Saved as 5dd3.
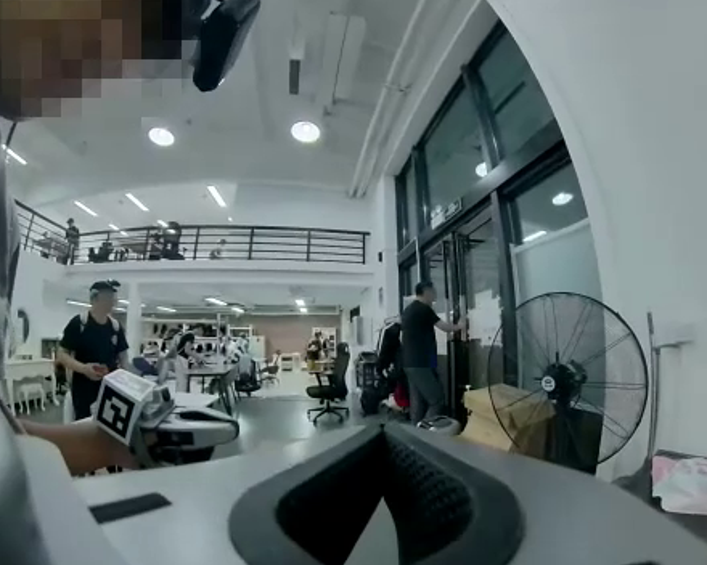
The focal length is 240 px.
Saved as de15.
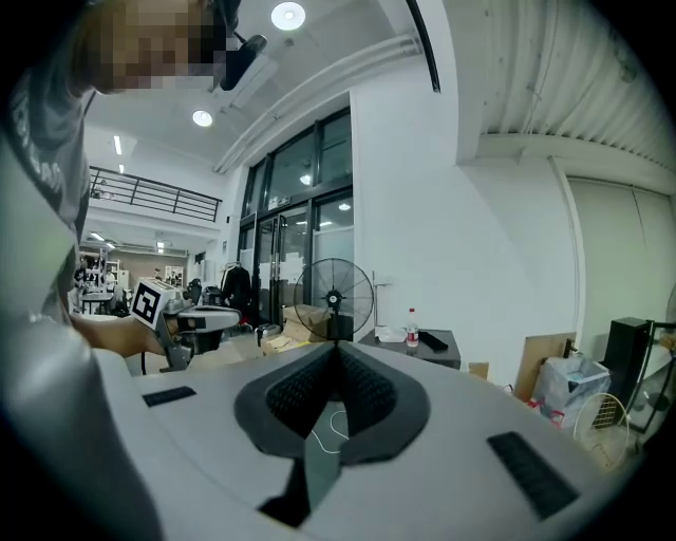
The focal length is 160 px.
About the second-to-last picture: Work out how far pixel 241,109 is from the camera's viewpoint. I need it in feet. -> 12.3 ft.
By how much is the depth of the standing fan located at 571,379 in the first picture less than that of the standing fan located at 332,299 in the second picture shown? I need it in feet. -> 2.6 ft.
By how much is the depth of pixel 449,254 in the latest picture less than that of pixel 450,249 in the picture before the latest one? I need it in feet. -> 4.7 ft.
